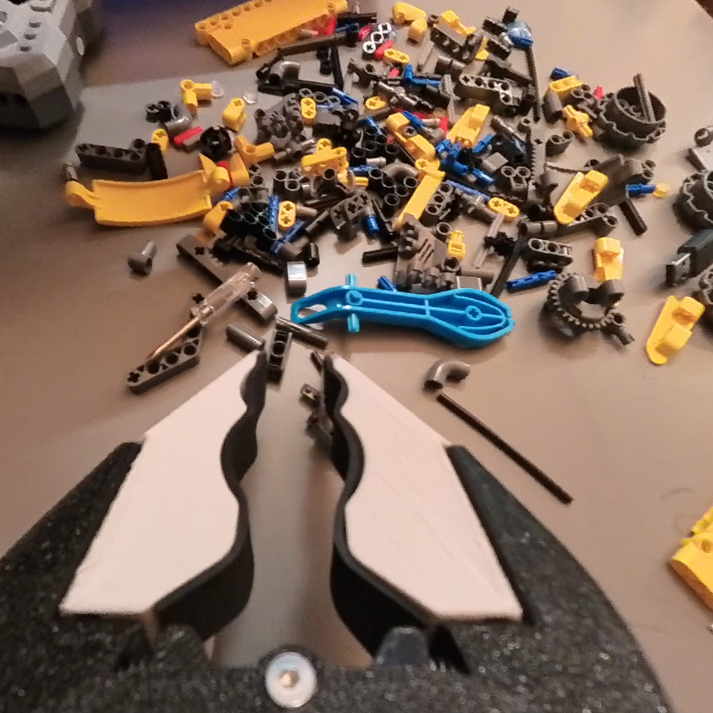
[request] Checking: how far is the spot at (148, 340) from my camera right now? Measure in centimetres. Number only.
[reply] 17.7
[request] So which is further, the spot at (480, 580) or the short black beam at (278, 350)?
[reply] short black beam at (278, 350)
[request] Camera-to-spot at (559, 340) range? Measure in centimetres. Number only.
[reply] 21.8
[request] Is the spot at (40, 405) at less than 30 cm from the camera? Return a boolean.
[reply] true
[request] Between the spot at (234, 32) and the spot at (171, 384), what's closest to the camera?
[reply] spot at (171, 384)
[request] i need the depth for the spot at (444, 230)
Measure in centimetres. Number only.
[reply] 22.8
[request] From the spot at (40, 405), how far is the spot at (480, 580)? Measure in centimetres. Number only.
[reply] 16.7
